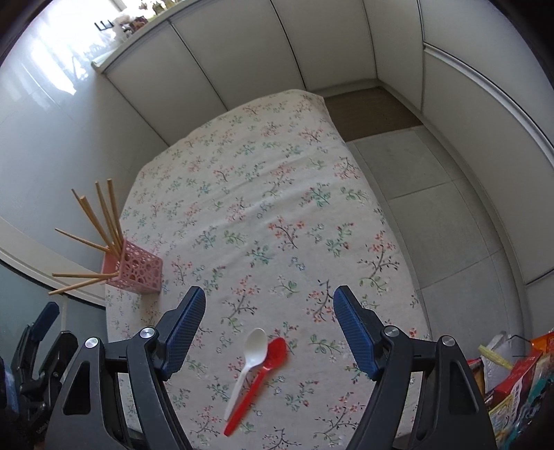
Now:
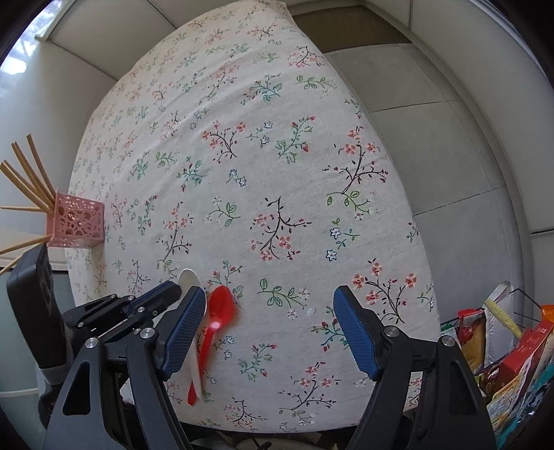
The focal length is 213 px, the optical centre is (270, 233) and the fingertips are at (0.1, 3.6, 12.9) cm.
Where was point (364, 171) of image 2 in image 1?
[384, 263]
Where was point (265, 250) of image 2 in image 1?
[316, 315]
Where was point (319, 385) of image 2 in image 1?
[347, 410]
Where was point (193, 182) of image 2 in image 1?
[260, 262]
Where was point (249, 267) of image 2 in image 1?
[303, 326]
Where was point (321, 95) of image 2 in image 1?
[358, 205]
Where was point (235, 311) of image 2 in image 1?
[288, 357]
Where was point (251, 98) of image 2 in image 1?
[307, 202]
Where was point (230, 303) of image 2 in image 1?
[285, 350]
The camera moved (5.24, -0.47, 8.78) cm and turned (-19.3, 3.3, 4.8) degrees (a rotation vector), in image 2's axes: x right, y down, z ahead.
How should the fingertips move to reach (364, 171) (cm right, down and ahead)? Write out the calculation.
Same point in image 1: (384, 263)
Lens distortion: too large to triangulate
Estimated depth ~ 16.3 cm
Right of the camera ~ 8.0 cm
Down from the camera ~ -5.3 cm
From the fingertips = (right, down, depth) - fingertips = (8.0, -5.3, 16.3) - (0.1, 3.6, 12.9) = (7.9, -8.9, 3.4) cm
Between the fingers? no
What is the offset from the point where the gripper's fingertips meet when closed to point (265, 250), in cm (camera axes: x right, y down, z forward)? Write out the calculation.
Same point in image 1: (316, 315)
Lens distortion: too large to triangulate
Estimated depth ~ 18.7 cm
Right of the camera = (x - centre x) * depth / focal length = (265 - 270) * 18.7 / 213 = -0.4 cm
Down from the camera = (y - centre y) * depth / focal length = (250 - 233) * 18.7 / 213 = 1.5 cm
From the fingertips = (right, down, depth) - fingertips = (-0.4, 1.5, 18.7) - (0.1, 3.6, 12.9) = (-0.5, -2.1, 5.8) cm
Between the fingers? no
